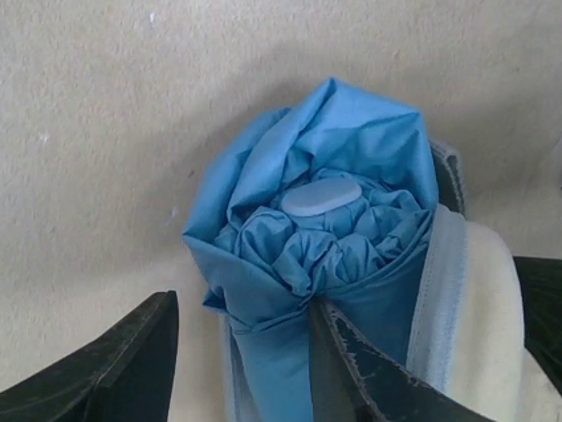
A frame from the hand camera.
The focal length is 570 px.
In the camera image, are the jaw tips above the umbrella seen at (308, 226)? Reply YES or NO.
NO.
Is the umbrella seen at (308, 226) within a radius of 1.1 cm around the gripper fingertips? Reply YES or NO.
NO.
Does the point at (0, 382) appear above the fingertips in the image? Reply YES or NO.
NO.
